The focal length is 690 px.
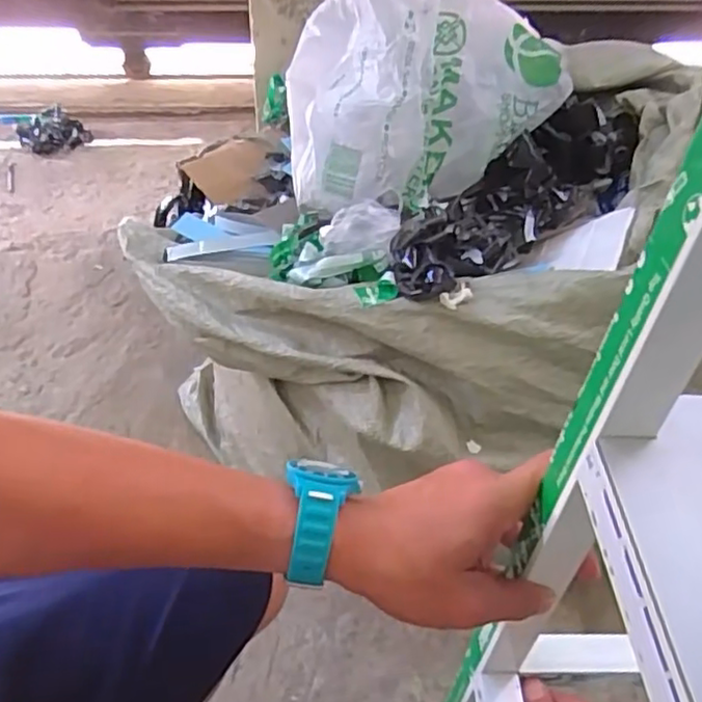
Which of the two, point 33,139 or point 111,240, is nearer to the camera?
point 111,240

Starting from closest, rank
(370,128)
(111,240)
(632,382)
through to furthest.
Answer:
1. (632,382)
2. (370,128)
3. (111,240)

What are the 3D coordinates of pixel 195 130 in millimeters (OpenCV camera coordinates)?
(-383, -545, 1652)

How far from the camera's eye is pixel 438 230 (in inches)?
26.22

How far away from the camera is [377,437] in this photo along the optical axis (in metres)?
0.654

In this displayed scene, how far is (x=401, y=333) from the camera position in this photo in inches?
24.92

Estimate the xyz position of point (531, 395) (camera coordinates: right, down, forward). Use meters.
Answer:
(0.160, 0.038, 0.620)

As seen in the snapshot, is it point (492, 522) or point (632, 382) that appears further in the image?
point (492, 522)

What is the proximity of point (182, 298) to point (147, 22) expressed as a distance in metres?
1.446

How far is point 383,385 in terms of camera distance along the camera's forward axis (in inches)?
26.06

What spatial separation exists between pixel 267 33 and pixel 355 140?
357mm

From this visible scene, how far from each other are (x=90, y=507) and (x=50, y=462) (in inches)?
1.17

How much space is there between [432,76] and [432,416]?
359 mm

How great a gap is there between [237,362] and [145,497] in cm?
41.2

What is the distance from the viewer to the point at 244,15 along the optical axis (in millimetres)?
1797

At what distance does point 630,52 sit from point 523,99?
206mm

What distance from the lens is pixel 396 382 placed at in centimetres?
65.7

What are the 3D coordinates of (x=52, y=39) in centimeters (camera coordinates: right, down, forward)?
(-87.5, -91.2, 193.4)

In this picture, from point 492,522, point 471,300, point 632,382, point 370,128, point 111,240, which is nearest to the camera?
point 632,382

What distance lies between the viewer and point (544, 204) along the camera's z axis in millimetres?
728

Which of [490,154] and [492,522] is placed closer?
[492,522]

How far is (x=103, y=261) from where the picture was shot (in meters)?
1.192

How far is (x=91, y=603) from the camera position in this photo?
436 millimetres
